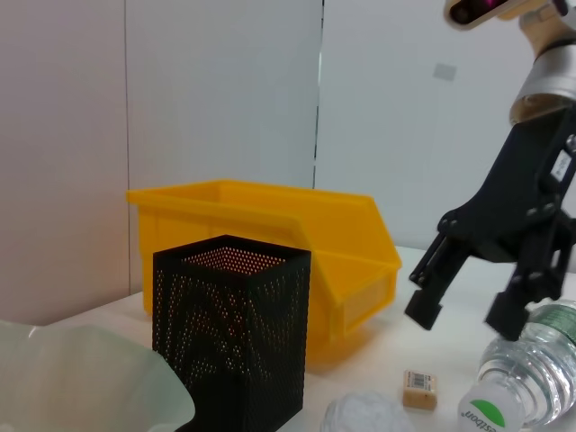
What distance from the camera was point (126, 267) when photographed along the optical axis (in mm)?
584

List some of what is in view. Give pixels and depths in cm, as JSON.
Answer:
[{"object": "small eraser", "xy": [418, 382], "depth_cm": 39.2}]

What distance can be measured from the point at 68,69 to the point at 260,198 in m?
0.22

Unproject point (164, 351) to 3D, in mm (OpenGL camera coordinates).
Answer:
(-71, -80, -332)

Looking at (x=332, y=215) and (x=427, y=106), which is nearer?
(x=332, y=215)

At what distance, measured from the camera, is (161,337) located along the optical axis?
332 millimetres

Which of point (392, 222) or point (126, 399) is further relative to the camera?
point (392, 222)

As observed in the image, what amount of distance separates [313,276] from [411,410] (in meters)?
0.11

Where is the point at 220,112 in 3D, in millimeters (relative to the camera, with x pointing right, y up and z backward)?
(-78, 133, -690)

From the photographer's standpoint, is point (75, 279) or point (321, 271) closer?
point (321, 271)

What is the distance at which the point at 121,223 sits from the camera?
571mm

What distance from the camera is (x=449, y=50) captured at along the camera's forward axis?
2.604 ft

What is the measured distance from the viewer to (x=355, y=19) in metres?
0.85

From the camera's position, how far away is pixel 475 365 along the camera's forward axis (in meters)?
0.45

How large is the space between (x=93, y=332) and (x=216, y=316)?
94 mm

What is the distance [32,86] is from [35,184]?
84mm

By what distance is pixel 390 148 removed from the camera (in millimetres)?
857

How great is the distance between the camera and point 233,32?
0.69 metres
